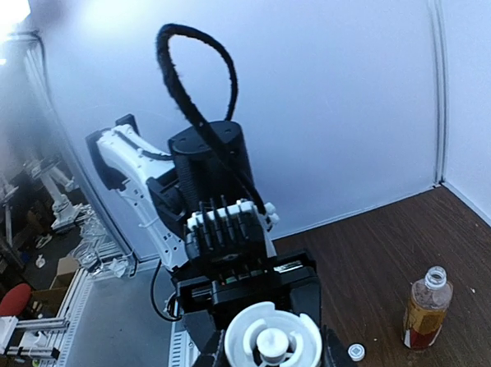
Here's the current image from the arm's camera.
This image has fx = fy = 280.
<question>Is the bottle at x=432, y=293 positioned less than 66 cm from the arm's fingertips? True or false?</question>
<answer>true</answer>
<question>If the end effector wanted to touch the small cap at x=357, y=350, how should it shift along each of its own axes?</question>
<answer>right by 15.8 cm, down by 33.8 cm, forward by 21.8 cm</answer>
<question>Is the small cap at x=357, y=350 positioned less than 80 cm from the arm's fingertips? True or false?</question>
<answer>true</answer>
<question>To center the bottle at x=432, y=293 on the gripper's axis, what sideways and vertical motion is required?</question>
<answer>right by 23.1 cm, down by 17.3 cm</answer>
